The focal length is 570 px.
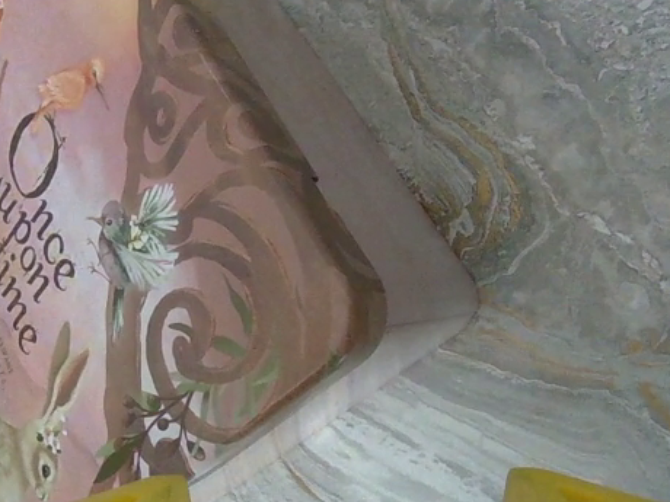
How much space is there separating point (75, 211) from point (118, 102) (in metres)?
0.034

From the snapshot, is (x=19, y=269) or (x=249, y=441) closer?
(x=249, y=441)

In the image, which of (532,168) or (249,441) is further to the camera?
(532,168)

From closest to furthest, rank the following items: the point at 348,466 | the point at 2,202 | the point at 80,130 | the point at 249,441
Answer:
the point at 249,441 < the point at 80,130 < the point at 2,202 < the point at 348,466

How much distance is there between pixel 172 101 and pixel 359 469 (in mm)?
143

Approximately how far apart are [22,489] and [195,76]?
0.454 ft

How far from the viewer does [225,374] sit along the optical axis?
129 mm

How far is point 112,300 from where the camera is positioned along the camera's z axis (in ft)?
0.501

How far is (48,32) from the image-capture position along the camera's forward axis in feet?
0.561

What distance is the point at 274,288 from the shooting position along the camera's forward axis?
12.3 cm

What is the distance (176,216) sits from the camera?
14.0cm

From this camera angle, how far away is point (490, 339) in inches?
7.18

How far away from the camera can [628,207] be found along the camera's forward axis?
0.163m

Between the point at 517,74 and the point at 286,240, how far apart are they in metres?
0.105

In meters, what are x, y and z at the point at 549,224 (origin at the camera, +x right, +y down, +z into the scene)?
(0.066, -0.008, 0.174)

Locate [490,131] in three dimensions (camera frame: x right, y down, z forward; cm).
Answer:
(5.0, -3.8, 18.6)

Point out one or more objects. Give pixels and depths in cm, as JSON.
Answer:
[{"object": "box", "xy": [165, 197], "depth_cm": 14.3}]

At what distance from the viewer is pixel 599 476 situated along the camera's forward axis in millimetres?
163
